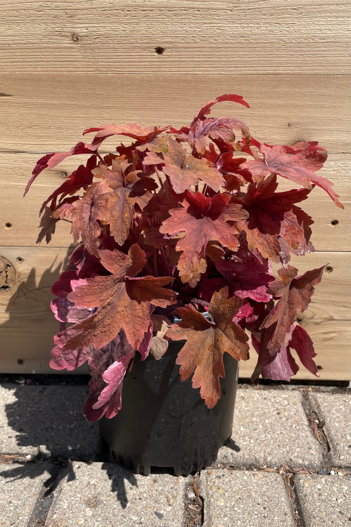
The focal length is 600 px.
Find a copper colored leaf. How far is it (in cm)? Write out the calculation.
Location: (209, 343)
Opposite edges: (207, 405), (222, 288)
Size in the image = √((222 − 207)² + (405 − 288)²) = 118 px
True size ≈ 12.9 cm
Distance from the camera = focal length × true size / size in the image = 600 × 12.9 / 118 = 65.6 cm
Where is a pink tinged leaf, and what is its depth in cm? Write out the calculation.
Location: (294, 167)
Opposite edges: (243, 163), (338, 196)
Size in the image = √((338 − 243)² + (196 − 163)²) = 101 px
True size ≈ 11.4 cm
Distance from the camera = focal length × true size / size in the image = 600 × 11.4 / 101 = 67.7 cm
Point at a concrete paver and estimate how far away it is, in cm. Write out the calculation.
Location: (270, 431)
Opposite edges: (233, 423), (319, 444)
Size in the image = √((319 − 233)² + (444 − 423)²) = 89 px
True size ≈ 13.7 cm
Distance from the camera = focal length × true size / size in the image = 600 × 13.7 / 89 = 92.4 cm
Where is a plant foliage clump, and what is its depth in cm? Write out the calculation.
Location: (182, 252)
Opposite edges: (69, 368), (303, 142)
Size in the image = √((303 − 69)² + (368 − 142)²) = 325 px
True size ≈ 36.9 cm
Distance from the camera = focal length × true size / size in the image = 600 × 36.9 / 325 = 68.1 cm
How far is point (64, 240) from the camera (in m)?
0.98
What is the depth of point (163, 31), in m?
0.86
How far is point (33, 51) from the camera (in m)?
0.88
